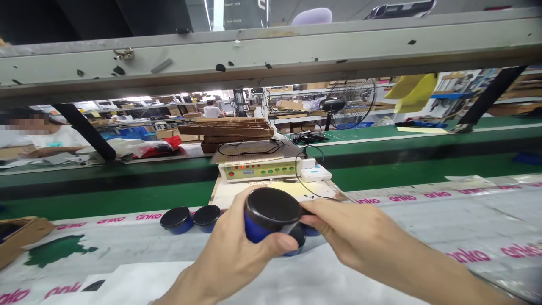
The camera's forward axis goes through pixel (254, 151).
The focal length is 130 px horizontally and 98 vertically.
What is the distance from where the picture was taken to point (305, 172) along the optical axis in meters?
0.436

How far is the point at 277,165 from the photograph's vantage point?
419mm

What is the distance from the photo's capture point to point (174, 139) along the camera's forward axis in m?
0.951

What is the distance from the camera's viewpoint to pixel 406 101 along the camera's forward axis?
0.674m

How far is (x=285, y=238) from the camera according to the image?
104mm

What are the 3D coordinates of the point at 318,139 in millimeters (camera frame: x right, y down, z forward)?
(404, -105, 838)

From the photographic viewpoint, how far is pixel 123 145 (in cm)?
86.4

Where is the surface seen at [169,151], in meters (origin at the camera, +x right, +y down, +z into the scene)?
(-0.533, -0.004, 0.824)

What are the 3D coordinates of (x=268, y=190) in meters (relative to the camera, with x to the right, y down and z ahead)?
(0.016, 0.061, 0.156)

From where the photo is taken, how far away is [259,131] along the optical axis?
2.233 ft

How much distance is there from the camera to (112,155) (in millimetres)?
757

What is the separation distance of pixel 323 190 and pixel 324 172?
8.1cm

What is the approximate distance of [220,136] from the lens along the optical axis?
73.6 centimetres
